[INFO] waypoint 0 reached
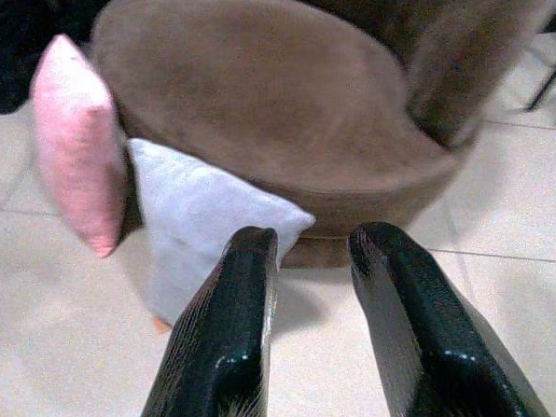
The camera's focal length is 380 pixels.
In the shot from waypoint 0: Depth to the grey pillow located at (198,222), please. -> 51cm
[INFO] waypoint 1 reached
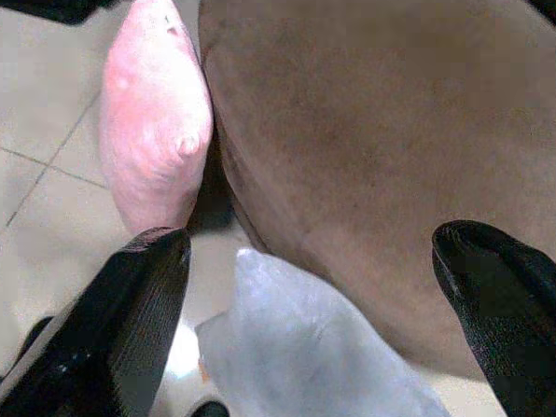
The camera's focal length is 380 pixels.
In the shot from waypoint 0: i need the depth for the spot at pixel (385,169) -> 59cm
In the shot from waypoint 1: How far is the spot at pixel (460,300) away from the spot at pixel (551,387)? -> 3cm
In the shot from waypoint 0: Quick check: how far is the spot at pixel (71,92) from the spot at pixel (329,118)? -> 44cm
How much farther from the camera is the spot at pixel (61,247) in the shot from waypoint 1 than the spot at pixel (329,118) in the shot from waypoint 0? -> 10cm
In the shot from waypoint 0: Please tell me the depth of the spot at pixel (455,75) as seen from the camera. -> 56cm
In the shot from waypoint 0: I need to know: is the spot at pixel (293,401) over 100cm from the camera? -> no
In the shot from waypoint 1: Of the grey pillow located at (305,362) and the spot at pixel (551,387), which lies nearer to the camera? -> the spot at pixel (551,387)
